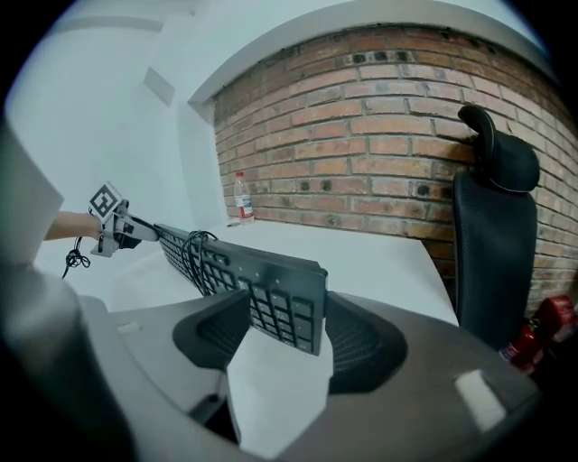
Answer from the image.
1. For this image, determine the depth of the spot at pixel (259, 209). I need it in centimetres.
61 cm
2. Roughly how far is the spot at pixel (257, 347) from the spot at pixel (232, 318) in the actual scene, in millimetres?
96 mm
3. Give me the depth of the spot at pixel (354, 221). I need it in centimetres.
41 cm
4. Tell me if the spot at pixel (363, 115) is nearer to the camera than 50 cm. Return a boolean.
true
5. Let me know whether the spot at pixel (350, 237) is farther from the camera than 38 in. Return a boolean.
false
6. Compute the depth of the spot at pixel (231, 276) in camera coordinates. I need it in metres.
0.10 m
